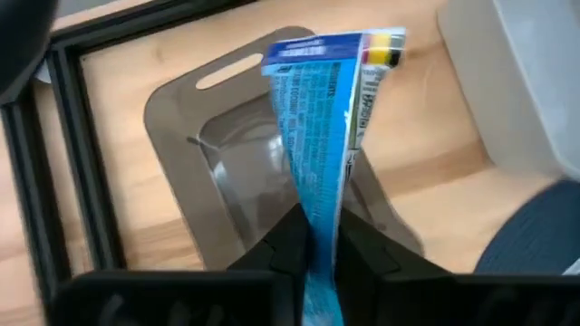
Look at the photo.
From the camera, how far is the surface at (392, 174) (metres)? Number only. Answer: 0.28
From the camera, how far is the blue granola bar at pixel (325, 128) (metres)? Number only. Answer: 0.08
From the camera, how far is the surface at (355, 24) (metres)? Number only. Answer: 0.29
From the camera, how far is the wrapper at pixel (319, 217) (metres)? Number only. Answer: 0.08
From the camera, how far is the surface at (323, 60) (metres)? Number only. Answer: 0.08
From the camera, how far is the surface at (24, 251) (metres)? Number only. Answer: 0.29
